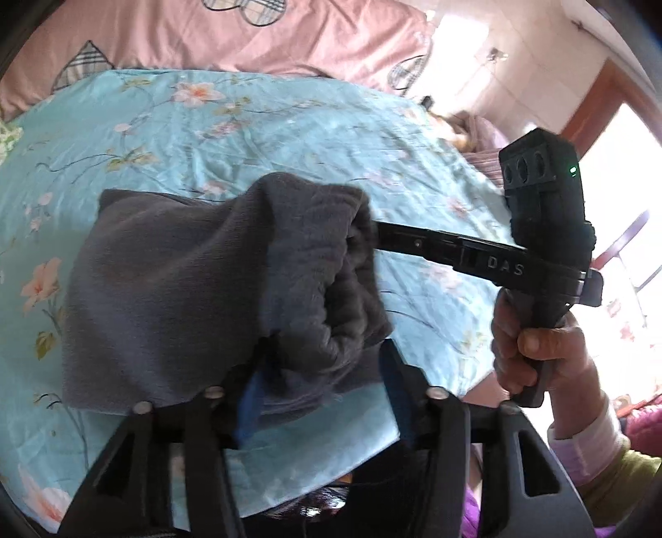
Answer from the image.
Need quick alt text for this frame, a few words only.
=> Hand-held gripper over a floral bedspread
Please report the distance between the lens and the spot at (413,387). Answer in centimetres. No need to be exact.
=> about 8cm
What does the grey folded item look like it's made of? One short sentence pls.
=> It looks like soft, fuzzy fabric, maybe fleece or plush.
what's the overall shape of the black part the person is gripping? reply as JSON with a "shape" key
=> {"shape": "pistol-grip handle"}
